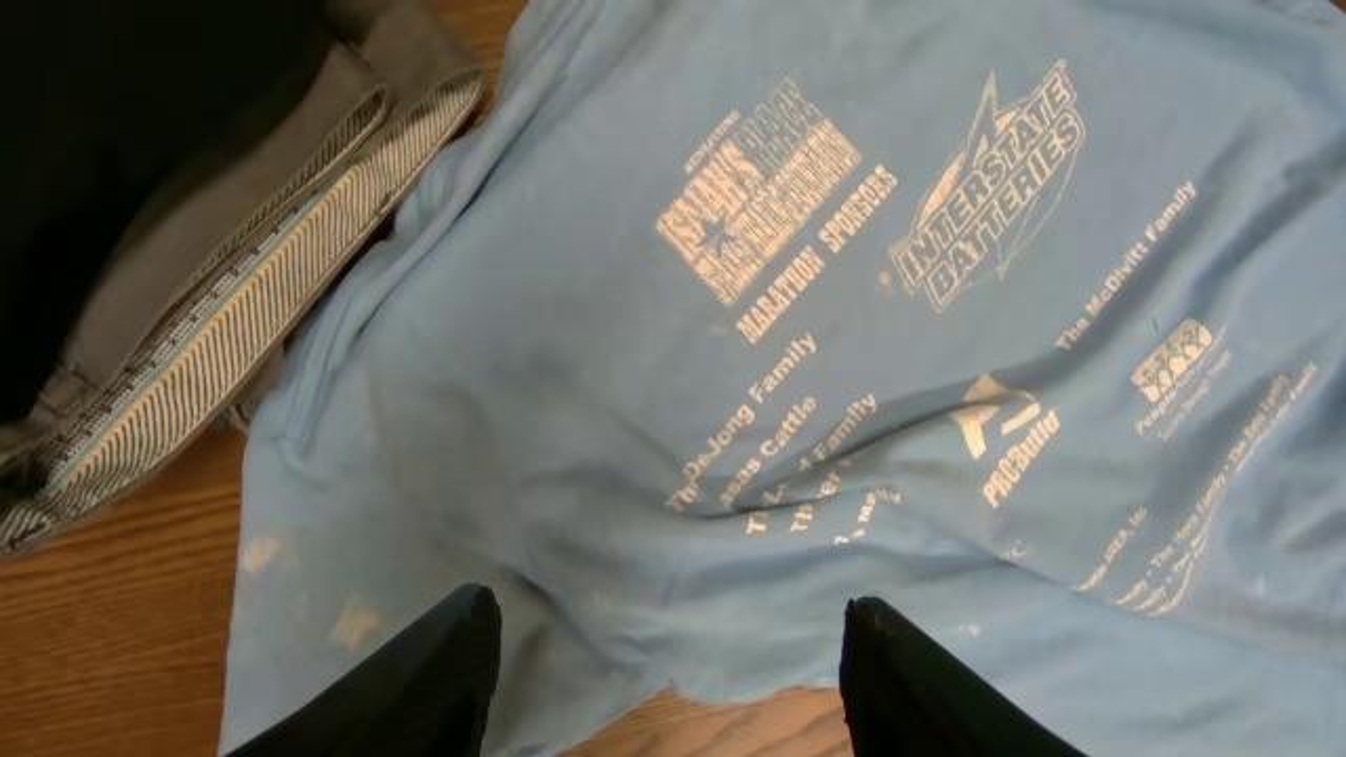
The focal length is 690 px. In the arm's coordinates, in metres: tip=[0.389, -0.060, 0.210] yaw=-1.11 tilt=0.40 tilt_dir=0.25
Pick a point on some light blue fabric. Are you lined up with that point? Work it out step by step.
Light blue fabric: at (653, 408)
Going straight down, the gripper lands at: (633, 421)
Gap right in the picture ≈ 0.009 m
Gap up in the picture ≈ 0.005 m
Picture right, in the arm's axes = (cos(yaw), sin(yaw)) = (cos(-1.11), sin(-1.11)) = (0.445, -0.896)
Picture up, in the arm's axes = (-sin(yaw), cos(yaw)) = (0.896, 0.445)
Move = gap right · picture right + gap up · picture up = 0.009 · (0.445, -0.896) + 0.005 · (0.896, 0.445) = (0.008, -0.006) m
Target = tip + move = (0.389, -0.060) + (0.008, -0.006) = (0.397, -0.066) m
Length of the move = √(0.008² + (-0.006)²) = 0.010 m
Lined up (within 0.02 m)? 0.010 < 0.02, so yes
